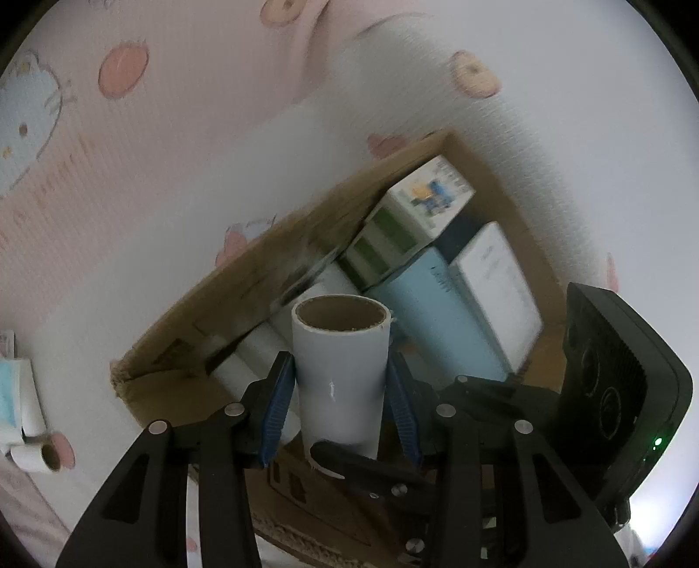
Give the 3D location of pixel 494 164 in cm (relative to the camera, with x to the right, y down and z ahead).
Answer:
(14.0, -11.9, 20.3)

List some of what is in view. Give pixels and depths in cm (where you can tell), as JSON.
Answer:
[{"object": "pale grey-white roll", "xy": [340, 376], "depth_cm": 10.5}, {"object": "brown core", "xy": [39, 455]}, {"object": "open cardboard box", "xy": [175, 332], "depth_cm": 11.0}]

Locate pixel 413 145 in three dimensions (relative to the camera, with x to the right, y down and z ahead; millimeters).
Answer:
(50, -106, 172)

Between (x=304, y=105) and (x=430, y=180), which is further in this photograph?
(x=304, y=105)

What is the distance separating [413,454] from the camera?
71mm

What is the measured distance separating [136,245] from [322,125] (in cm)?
29.4

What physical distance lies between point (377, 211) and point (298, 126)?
0.23 m

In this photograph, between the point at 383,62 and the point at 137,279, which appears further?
the point at 137,279

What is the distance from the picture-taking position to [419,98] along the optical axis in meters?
0.22

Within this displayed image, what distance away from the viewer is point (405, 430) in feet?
0.27

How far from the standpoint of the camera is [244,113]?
292 millimetres

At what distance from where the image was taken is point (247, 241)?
299 millimetres

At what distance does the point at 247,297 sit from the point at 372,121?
26.4cm

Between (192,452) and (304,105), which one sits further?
(304,105)

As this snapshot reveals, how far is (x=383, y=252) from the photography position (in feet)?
0.73

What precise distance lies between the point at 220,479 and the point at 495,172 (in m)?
0.28

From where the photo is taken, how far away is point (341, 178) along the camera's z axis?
342 millimetres

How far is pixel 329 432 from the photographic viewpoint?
0.366ft
